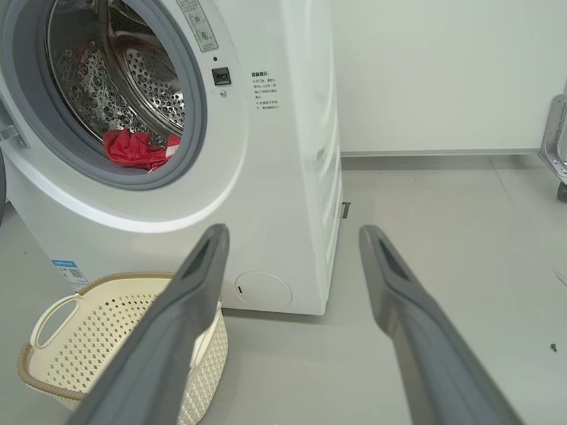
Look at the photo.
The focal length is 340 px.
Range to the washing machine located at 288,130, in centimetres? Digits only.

43.3

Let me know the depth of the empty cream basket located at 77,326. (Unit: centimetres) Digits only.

58.1

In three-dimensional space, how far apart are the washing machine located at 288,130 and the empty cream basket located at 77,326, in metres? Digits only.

0.518

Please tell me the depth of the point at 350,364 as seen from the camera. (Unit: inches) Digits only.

21.5

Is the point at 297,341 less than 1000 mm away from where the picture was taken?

Yes.

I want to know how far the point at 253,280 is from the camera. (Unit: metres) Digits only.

0.602

